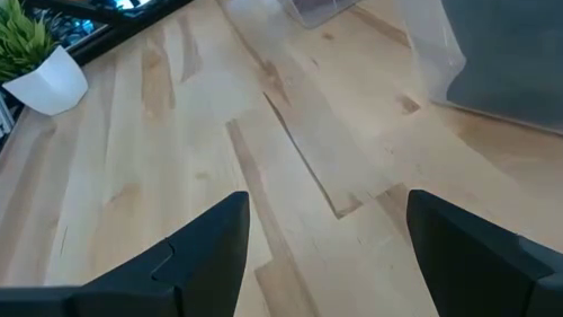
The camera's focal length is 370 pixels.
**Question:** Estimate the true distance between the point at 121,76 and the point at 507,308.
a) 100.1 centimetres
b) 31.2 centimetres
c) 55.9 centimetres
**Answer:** c) 55.9 centimetres

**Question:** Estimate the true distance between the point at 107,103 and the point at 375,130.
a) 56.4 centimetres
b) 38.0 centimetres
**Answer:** b) 38.0 centimetres

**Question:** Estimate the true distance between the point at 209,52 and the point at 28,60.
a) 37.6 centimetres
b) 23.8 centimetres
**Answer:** b) 23.8 centimetres

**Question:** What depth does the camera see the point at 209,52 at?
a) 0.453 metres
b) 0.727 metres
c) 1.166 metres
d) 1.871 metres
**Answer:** a) 0.453 metres

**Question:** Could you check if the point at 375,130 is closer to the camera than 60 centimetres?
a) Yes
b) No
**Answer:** a) Yes

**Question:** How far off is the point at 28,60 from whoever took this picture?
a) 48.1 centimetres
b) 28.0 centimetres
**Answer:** a) 48.1 centimetres

